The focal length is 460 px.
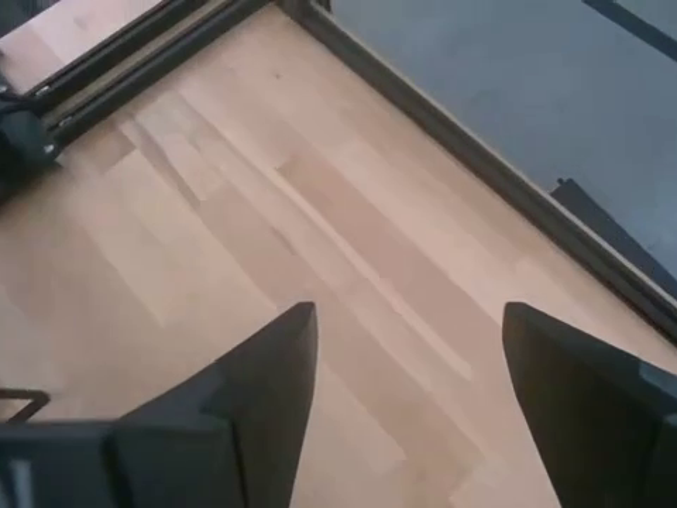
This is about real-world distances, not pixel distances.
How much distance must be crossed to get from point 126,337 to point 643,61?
183.7 cm

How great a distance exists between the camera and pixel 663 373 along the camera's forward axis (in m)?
0.065

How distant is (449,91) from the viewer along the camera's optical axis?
5.128ft

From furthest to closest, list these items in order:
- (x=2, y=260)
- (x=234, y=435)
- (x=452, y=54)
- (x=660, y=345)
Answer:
(x=452, y=54)
(x=2, y=260)
(x=660, y=345)
(x=234, y=435)

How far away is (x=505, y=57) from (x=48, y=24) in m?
1.438

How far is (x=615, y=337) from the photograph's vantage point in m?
0.409

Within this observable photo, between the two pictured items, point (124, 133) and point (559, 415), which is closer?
point (559, 415)

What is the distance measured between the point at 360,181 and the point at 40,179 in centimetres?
35.3

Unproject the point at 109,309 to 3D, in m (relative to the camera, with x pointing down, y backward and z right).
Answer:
(0.055, -0.465, -0.225)

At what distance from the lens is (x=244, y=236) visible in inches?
18.80

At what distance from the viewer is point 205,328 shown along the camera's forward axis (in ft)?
1.473

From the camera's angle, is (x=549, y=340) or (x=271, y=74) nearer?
(x=549, y=340)

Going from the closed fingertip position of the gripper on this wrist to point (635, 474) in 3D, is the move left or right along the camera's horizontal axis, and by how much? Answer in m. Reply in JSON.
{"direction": "right", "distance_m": 0.021}

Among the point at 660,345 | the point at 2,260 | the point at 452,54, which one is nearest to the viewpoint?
the point at 660,345

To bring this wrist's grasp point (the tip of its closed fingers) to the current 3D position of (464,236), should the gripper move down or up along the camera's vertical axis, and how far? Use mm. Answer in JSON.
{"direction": "up", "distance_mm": 36}

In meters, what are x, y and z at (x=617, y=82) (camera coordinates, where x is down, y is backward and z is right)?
(-0.591, -1.516, 0.961)

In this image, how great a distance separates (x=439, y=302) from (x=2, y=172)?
18.66 inches

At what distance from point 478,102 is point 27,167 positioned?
1380mm

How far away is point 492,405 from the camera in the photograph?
40.1 centimetres

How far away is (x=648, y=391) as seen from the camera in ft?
0.196

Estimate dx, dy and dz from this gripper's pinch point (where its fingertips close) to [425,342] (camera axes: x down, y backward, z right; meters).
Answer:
(0.064, -0.316, 0.064)

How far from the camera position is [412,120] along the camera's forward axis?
502 millimetres

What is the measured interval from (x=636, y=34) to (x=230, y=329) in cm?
184.0

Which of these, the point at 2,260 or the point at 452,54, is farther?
the point at 452,54

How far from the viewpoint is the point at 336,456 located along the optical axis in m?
0.400

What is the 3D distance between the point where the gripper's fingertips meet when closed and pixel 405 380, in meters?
0.325

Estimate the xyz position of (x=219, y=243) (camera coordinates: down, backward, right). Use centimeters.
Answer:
(-1.1, -47.7, -12.1)
